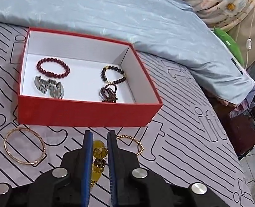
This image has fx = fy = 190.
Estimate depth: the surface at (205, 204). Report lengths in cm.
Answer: ~6.2 centimetres
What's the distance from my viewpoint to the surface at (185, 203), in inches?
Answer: ~2.8 inches
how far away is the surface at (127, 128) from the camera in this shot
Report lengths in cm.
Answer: ~34.6 centimetres
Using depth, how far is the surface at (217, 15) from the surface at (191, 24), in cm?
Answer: ~40.5 centimetres
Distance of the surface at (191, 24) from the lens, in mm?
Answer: ~1003 millimetres
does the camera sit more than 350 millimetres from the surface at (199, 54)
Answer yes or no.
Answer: yes
